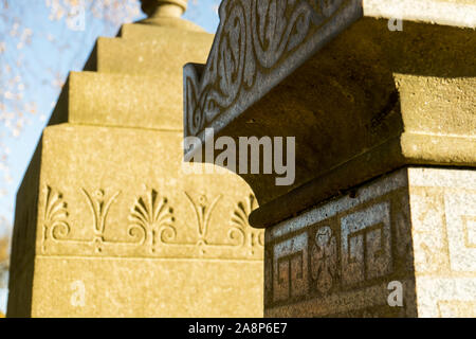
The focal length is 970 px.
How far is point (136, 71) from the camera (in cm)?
319.6
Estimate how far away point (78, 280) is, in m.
2.84
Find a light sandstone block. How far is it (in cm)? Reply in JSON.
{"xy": [133, 232], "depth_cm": 292.7}
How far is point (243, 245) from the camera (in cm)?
300.4
